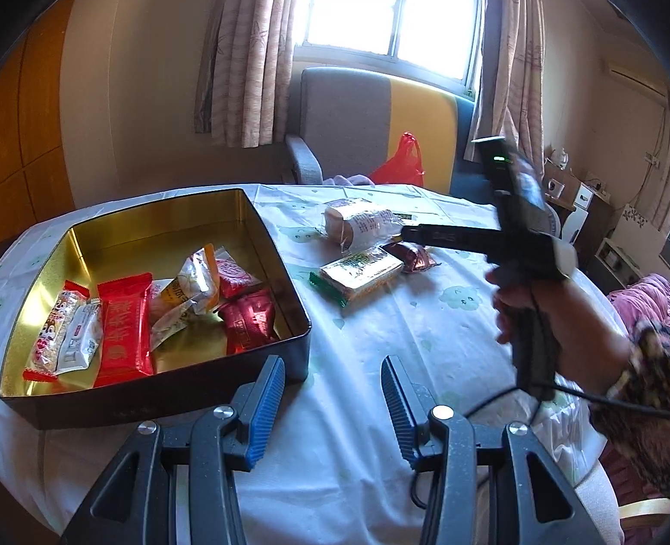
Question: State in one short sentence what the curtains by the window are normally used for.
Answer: They are used to block light and give privacy.

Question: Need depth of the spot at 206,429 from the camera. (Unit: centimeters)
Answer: 6 cm

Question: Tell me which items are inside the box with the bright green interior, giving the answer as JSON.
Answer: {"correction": "The interior of the box is gold, not green.", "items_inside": "several wrapped snack packets, some of them red"}

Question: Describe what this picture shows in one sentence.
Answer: Packaged snacks lie in a gold-lined box and on a covered table, while a hand at the right holds a black gripper device and another gripper's jaws show at the bottom edge.

